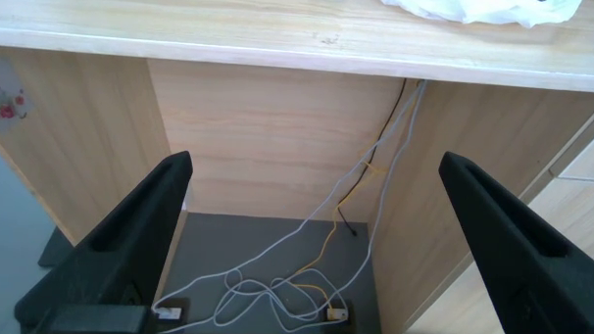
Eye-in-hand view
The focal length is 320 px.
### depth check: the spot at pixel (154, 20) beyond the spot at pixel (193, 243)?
no

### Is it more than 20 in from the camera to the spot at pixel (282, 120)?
yes

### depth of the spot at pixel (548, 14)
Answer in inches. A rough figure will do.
The z-distance from the camera to the spot at pixel (548, 14) is 15 in.

